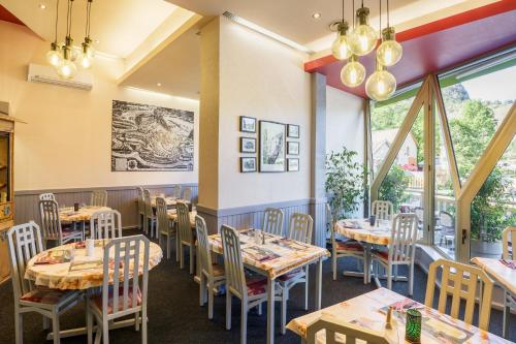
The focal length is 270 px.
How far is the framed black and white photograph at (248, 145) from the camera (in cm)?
368.3
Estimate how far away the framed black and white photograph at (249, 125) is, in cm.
367.2
